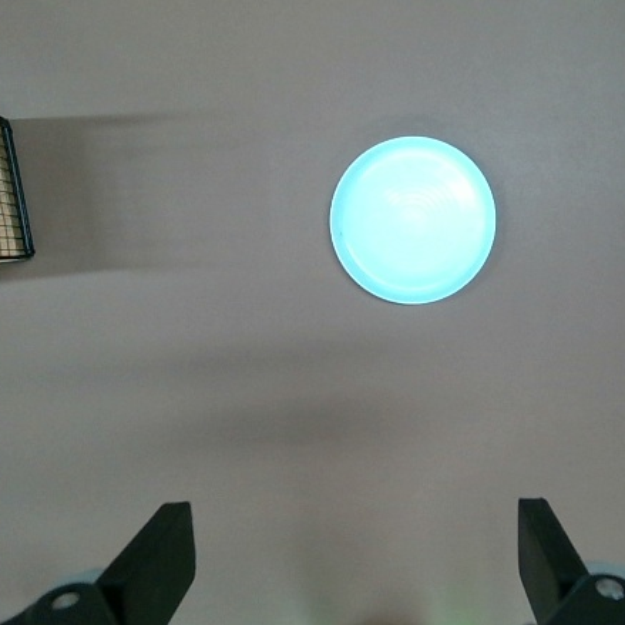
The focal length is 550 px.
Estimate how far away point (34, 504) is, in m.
0.679
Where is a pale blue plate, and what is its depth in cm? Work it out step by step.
Position in the image: (412, 221)
Edges: (412, 137), (412, 303)
Span in pixels = 303 - 137 = 166 px
True span: about 18.7 cm
Distance from the camera = focal length * true span / span in pixels = 550 * 18.7 / 166 = 62.0 cm
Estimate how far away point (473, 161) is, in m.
0.625
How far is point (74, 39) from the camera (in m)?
0.609
